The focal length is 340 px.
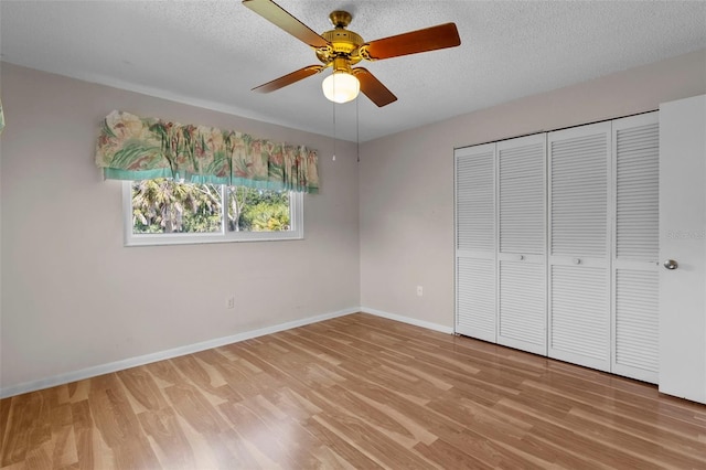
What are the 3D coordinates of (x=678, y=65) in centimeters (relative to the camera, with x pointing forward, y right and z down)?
(239, 231, -120)

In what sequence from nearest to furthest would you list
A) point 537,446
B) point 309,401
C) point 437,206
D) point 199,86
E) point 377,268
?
1. point 537,446
2. point 309,401
3. point 199,86
4. point 437,206
5. point 377,268

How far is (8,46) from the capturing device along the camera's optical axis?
7.22 ft

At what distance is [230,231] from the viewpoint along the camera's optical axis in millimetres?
3549

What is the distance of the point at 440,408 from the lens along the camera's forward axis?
2.21 metres

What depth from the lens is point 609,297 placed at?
2686 mm

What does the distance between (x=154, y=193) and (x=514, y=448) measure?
3326 mm

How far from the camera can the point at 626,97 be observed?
2.61 m

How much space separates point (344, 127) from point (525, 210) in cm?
220

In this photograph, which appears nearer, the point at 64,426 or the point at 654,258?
the point at 64,426

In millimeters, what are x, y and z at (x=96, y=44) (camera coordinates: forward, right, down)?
(2195, -1669, -1239)

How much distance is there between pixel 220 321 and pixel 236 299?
27 centimetres

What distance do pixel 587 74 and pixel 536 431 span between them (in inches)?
103

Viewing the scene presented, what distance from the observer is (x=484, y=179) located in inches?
135

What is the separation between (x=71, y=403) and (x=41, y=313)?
0.72 metres

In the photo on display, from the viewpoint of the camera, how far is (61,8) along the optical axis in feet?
6.03

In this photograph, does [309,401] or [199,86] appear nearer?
[309,401]

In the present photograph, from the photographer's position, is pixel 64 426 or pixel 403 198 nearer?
pixel 64 426

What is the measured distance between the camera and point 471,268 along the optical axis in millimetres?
3568

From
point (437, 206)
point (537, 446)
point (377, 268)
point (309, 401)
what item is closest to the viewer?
point (537, 446)

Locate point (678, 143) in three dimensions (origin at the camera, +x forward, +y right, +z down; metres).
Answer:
(2.29, 2.21, -0.62)

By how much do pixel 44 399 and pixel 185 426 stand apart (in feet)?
3.88

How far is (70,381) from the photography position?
8.61 feet
